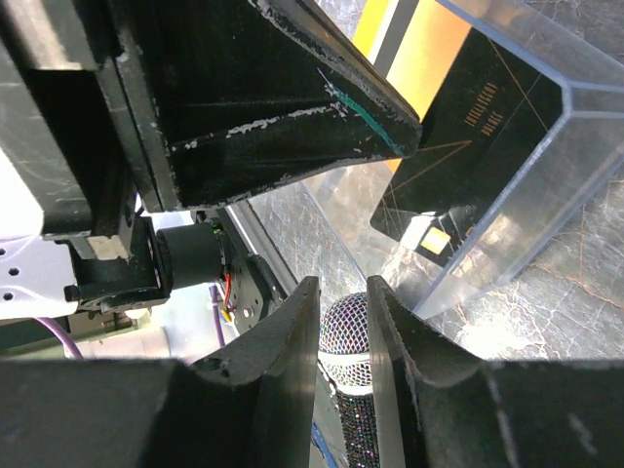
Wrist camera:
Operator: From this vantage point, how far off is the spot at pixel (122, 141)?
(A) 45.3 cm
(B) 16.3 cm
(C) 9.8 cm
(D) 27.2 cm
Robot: C
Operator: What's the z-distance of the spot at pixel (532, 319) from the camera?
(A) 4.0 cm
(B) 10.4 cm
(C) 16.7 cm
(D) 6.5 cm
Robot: C
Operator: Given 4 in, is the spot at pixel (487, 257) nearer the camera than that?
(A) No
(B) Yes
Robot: A
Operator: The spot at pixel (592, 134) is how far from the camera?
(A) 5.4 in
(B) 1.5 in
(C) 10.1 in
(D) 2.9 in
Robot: A
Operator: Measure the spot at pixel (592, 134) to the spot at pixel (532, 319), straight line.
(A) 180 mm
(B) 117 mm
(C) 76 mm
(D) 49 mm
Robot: C
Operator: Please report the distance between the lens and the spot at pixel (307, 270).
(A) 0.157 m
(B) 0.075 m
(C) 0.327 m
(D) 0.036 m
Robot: C
